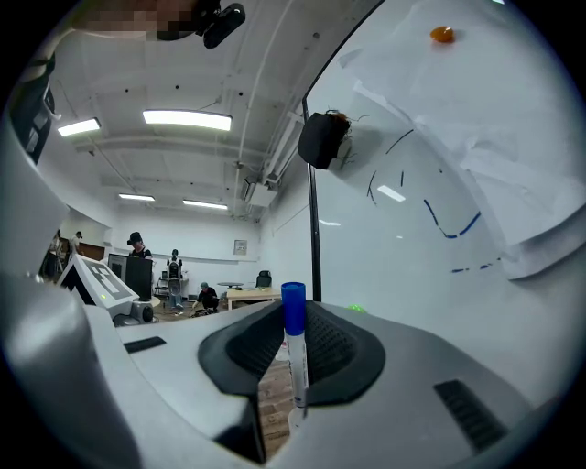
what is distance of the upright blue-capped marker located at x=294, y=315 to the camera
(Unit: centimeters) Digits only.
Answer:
10
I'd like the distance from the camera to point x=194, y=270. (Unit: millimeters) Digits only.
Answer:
3749
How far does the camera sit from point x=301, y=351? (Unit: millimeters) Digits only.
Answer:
102
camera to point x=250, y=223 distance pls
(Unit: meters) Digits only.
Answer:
4.68
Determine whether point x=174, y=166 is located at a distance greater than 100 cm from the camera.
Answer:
Yep
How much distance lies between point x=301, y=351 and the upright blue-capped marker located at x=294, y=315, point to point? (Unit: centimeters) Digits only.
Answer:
4
